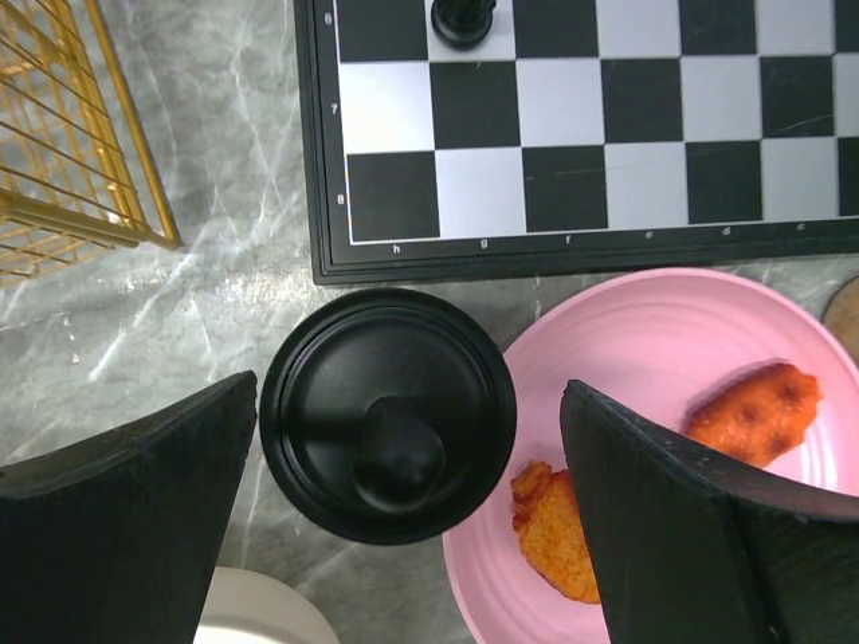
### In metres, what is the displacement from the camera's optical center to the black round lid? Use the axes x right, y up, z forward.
(-0.009, -0.009, 0.119)

